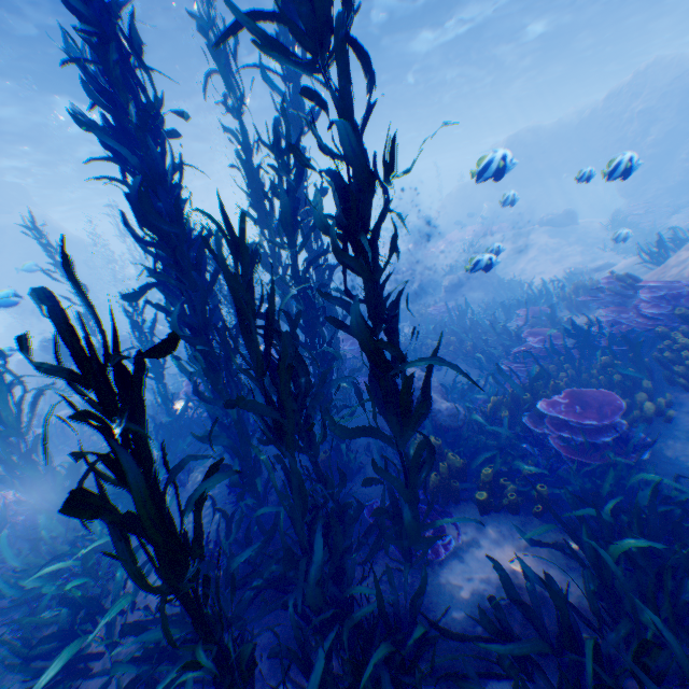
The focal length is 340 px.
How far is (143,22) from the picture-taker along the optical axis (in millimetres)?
12539

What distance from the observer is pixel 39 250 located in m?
26.1

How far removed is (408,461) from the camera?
3693mm

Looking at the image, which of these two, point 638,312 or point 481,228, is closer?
point 638,312

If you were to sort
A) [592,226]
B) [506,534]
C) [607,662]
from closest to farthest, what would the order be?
[607,662] < [506,534] < [592,226]

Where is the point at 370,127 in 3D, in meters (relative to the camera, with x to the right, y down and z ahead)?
(2.43, -19.97, 31.72)

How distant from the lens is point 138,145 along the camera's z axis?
418 centimetres

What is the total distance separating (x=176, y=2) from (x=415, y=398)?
15672 millimetres

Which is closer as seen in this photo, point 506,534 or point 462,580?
point 462,580

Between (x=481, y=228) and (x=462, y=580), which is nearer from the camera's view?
(x=462, y=580)

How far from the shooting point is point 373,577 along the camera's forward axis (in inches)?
165

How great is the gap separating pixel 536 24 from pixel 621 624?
26.4m

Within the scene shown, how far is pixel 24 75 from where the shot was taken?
14.2 meters

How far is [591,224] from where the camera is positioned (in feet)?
66.9

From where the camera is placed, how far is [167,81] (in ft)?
55.3

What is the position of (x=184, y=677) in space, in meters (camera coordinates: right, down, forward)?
(-1.25, 2.61, 2.70)

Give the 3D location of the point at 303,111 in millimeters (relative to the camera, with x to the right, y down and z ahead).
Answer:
(-681, -3829, 5660)

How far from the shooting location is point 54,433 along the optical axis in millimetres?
9477

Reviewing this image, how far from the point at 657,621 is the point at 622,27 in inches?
1269

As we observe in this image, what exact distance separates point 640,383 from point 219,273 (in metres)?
7.11

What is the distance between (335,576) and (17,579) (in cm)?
419

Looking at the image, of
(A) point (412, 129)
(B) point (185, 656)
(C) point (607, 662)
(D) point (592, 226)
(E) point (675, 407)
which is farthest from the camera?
(A) point (412, 129)

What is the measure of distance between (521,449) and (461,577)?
294 cm
